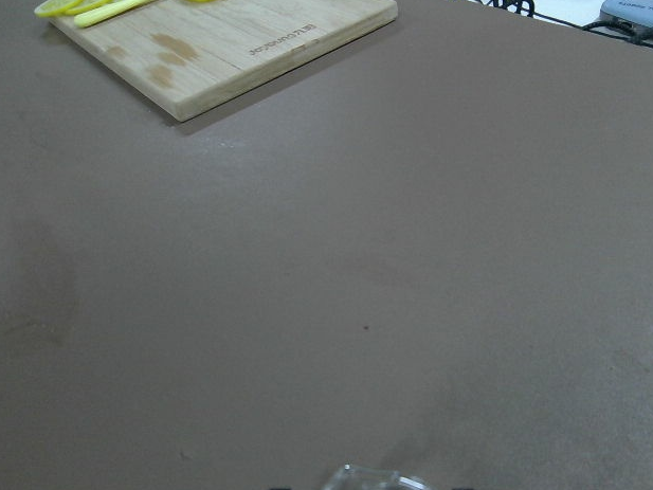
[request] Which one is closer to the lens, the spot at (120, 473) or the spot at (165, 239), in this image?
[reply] The spot at (120, 473)
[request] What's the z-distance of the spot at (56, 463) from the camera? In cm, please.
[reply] Approx. 20.2 cm
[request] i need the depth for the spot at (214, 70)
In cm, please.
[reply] Approx. 39.8 cm
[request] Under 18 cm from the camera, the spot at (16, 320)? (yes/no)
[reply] No
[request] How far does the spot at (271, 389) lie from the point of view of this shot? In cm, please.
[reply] Approx. 21.5 cm
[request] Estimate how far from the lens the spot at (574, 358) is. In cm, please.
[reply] Approx. 21.1 cm
